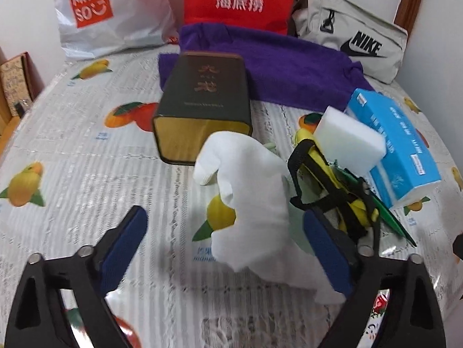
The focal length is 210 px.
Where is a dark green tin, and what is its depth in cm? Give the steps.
Location: (202, 106)
Endpoints: (155, 112), (250, 103)
Size in the image = sqrt((250 - 155)**2 + (112 - 103)**2) = 95 px
Physical size ~ 8.0 cm
Distance from the camera = focal length * physical size / size in the image = 210 * 8.0 / 95 = 17.7 cm
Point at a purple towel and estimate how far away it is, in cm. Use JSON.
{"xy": [282, 69], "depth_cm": 33.8}
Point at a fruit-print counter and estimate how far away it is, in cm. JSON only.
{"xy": [72, 159], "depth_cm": 18.9}
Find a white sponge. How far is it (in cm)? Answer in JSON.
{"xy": [349, 139], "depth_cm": 18.6}
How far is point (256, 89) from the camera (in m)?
0.263
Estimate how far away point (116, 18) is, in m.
0.266
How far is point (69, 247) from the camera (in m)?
0.131
